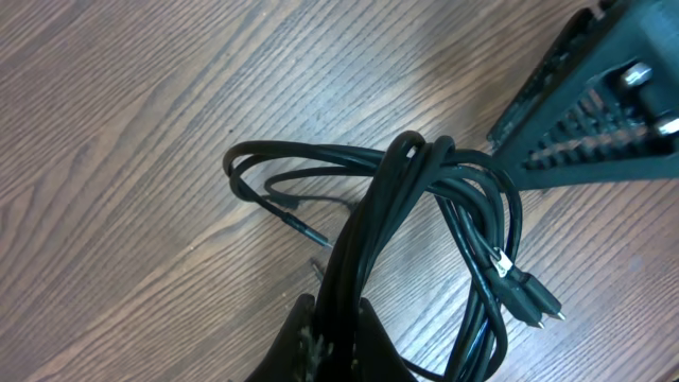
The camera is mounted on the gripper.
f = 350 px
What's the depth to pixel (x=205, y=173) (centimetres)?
28.9 centimetres
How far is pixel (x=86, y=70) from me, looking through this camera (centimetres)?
28.2 centimetres
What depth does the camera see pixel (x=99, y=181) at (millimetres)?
287 millimetres
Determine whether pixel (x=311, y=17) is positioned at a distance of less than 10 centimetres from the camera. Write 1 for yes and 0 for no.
0
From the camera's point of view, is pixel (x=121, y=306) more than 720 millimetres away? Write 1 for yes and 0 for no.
0
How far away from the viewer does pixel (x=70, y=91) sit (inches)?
11.1 inches
